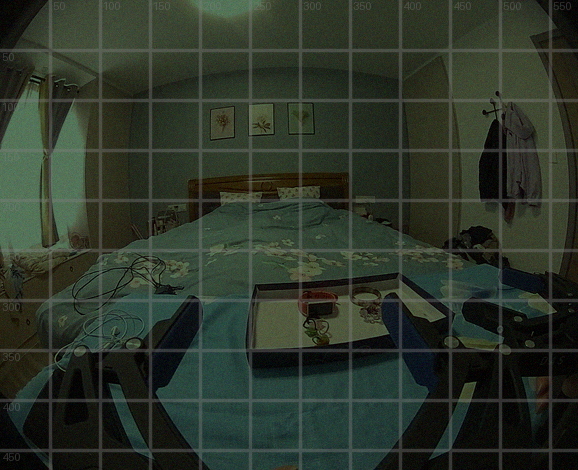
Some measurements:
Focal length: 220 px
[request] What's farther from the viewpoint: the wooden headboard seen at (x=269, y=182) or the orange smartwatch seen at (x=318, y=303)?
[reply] wooden headboard
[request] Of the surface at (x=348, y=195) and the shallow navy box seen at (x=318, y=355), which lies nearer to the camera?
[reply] shallow navy box seen at (x=318, y=355)
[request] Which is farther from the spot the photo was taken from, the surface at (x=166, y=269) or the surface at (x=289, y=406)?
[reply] surface at (x=166, y=269)
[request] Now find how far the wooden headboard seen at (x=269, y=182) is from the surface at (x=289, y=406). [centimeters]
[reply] 229
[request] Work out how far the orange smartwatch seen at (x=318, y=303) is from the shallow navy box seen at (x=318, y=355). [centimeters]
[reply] 11
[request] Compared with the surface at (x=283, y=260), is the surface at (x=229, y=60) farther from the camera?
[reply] Yes
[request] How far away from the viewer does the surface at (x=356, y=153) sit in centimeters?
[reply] 241
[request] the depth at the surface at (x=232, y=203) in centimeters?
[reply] 213
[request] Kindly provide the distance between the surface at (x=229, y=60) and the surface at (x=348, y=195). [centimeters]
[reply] 208
